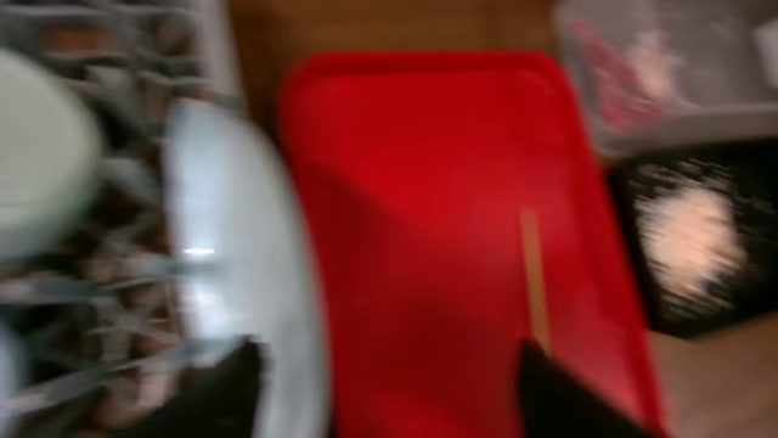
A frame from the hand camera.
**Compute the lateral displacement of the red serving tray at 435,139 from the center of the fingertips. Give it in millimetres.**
42 mm right

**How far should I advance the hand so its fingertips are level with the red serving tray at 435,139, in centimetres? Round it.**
approx. 29 cm

